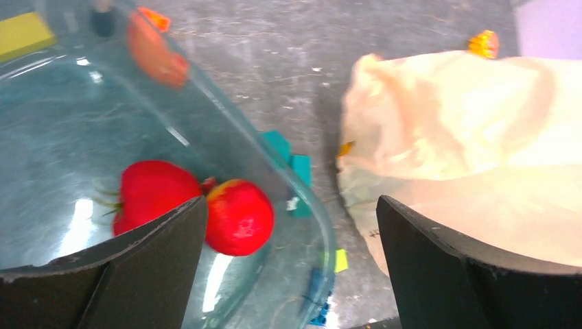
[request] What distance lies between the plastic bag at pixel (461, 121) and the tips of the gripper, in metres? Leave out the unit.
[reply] 0.174
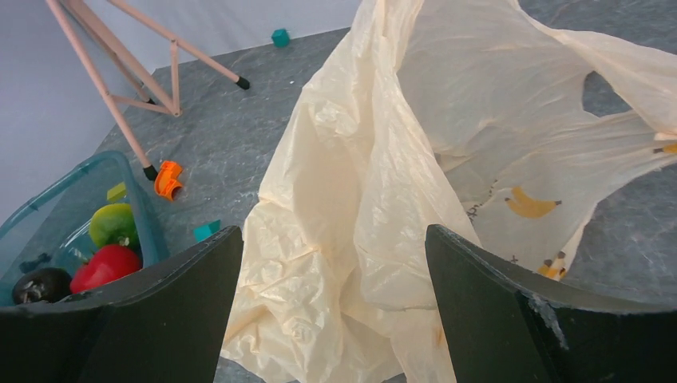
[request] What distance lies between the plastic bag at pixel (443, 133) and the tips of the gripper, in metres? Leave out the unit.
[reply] 0.237
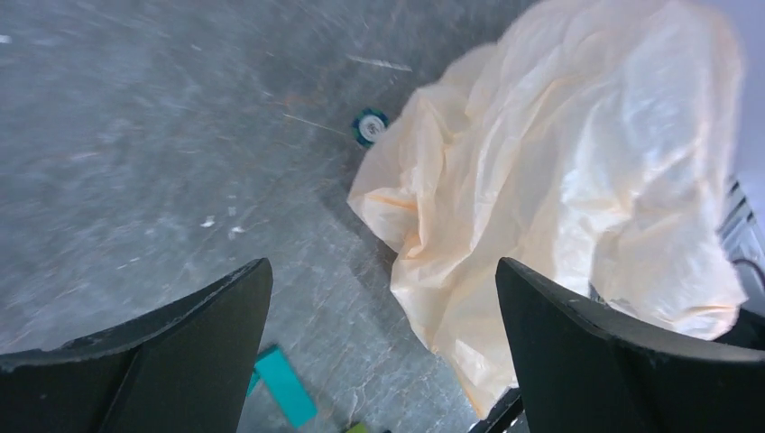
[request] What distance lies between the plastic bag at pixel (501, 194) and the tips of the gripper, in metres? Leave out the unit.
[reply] 0.156
